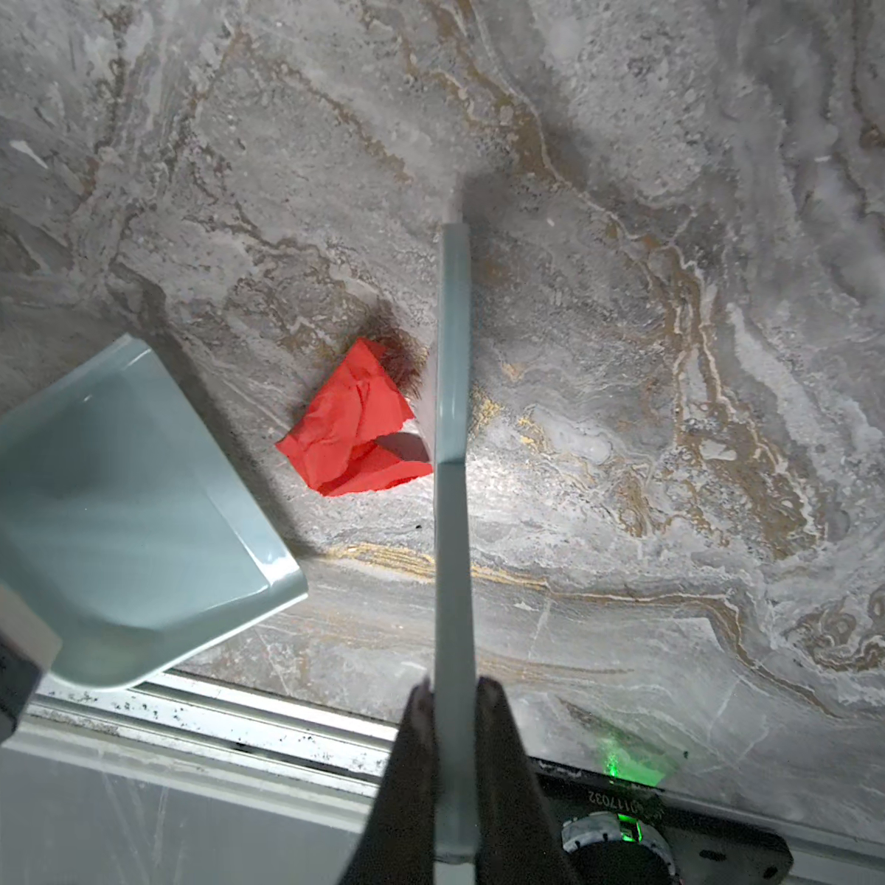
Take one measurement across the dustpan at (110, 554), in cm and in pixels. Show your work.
Physical size ≈ 13.5 cm
Endpoints: (13, 409), (180, 659)
Size in the image = sqrt((180 - 13)^2 + (659 - 409)^2) = 301 px
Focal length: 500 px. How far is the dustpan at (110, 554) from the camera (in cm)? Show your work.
Depth = focal length * physical size / size in the image = 500 * 13.5 / 301 = 22.4 cm
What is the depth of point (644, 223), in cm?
18.6
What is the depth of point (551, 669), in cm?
26.1
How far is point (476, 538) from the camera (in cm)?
23.8
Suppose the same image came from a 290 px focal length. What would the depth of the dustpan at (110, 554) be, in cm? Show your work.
Depth = focal length * physical size / size in the image = 290 * 13.5 / 301 = 13.0 cm
